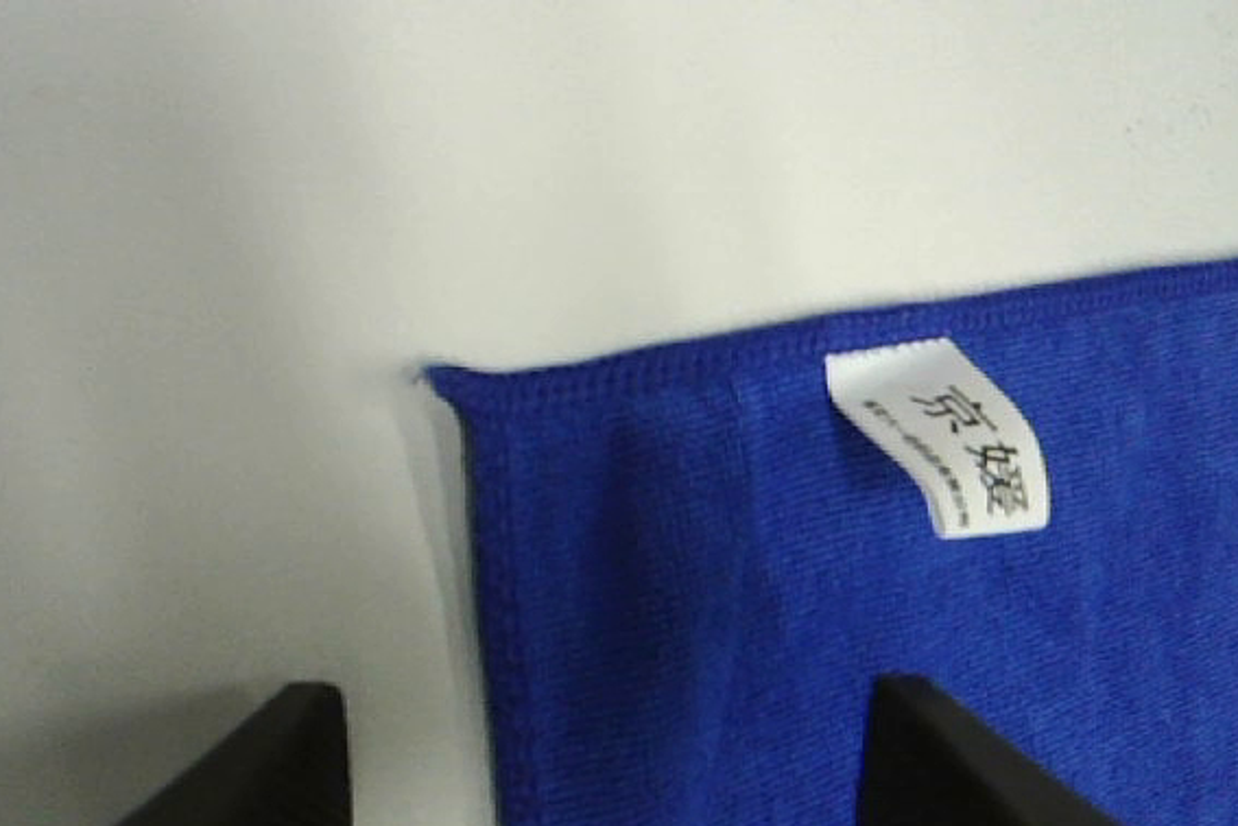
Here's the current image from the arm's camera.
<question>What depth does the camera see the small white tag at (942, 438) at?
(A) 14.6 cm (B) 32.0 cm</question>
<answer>(A) 14.6 cm</answer>
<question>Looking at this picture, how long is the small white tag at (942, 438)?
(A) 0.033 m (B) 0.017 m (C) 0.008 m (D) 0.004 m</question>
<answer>(A) 0.033 m</answer>
